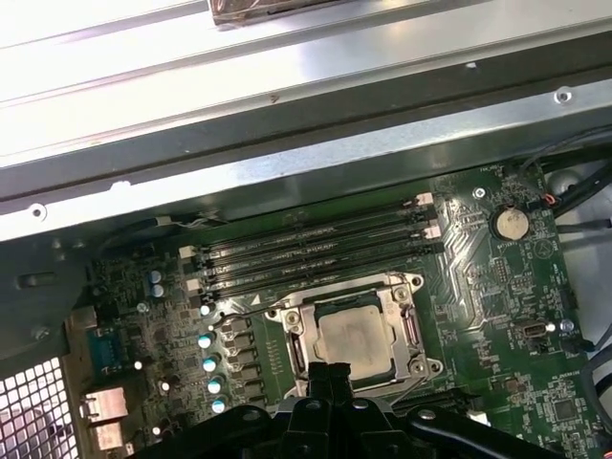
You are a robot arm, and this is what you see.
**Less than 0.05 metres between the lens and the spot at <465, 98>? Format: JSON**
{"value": false}

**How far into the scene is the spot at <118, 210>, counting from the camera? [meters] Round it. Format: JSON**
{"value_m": 0.10}

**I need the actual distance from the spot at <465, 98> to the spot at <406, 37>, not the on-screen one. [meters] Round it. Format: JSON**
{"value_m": 0.21}

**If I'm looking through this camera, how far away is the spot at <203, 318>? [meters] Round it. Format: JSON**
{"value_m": 0.24}

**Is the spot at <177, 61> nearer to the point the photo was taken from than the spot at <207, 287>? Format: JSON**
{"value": false}

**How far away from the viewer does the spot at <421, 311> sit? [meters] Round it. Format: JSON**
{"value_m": 0.24}

